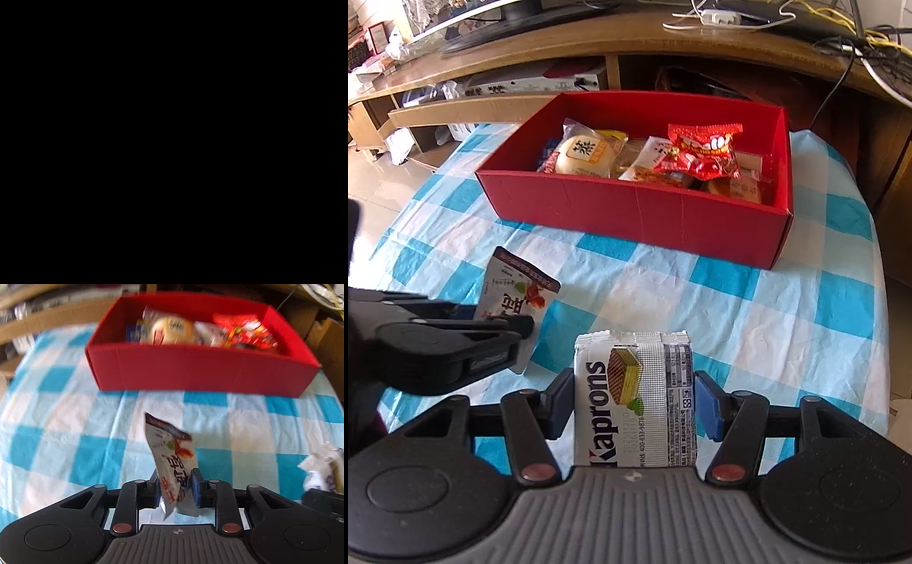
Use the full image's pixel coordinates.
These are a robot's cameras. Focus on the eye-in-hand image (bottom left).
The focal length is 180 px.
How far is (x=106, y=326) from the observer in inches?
8.17

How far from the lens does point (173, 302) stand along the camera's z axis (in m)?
0.278

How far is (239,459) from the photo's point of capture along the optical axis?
0.182 meters

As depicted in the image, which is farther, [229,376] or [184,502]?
[229,376]

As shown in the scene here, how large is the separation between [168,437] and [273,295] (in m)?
0.561

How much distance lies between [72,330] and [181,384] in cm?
29.0

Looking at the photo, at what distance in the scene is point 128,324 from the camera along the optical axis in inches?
11.73

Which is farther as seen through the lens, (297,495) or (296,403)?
(296,403)

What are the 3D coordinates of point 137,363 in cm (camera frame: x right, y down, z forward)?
(-3.6, -6.4, 18.6)

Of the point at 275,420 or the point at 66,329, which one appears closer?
the point at 275,420

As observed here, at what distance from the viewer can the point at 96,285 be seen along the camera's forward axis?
0.311 meters

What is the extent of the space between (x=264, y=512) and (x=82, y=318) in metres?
0.437

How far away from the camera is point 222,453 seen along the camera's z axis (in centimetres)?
18.5

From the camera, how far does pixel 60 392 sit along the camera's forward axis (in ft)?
0.723

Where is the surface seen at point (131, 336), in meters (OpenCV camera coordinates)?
(-0.057, -0.122, 0.235)

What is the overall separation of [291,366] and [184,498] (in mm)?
187

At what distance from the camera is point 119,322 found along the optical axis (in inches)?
9.95
